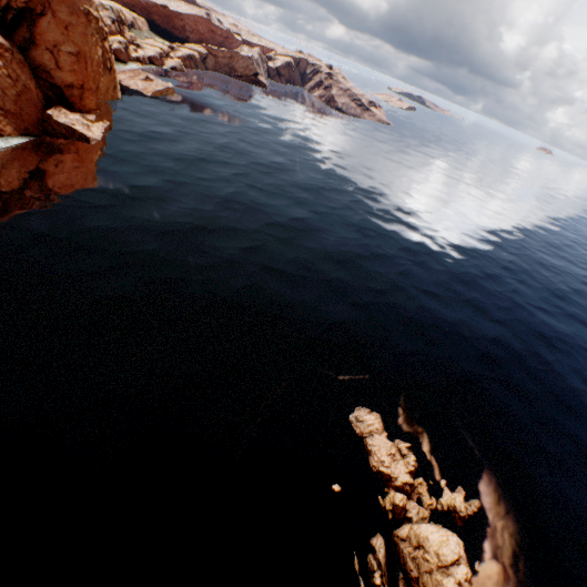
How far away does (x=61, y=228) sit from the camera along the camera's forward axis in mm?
31972

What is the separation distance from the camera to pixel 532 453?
2892cm

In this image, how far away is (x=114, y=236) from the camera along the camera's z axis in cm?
3333

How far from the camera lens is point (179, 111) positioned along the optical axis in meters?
67.6

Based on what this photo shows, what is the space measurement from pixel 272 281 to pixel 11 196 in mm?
25343

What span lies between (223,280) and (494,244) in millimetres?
55557

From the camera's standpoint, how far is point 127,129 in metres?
53.3

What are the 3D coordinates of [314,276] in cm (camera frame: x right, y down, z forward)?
(232, -196, 3867)

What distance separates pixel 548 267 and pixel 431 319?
4209cm

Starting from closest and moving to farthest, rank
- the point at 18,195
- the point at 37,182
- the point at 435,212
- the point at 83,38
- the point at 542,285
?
the point at 18,195 < the point at 37,182 < the point at 83,38 < the point at 542,285 < the point at 435,212

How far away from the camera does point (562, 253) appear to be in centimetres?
7541

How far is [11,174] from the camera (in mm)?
35655

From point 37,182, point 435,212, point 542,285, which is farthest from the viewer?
point 435,212

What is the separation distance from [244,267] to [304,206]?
2020 cm

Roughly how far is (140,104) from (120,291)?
50.9 m

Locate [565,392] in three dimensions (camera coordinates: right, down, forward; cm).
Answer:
(2825, 1012, 3674)

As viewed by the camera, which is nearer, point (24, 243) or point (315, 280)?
point (24, 243)

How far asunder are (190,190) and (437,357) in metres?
34.9

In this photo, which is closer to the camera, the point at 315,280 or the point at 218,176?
the point at 315,280

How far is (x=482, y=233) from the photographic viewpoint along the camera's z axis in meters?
68.7

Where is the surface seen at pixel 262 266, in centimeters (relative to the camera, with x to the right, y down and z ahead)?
(-322, -292, 3702)

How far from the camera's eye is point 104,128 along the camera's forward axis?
51120mm
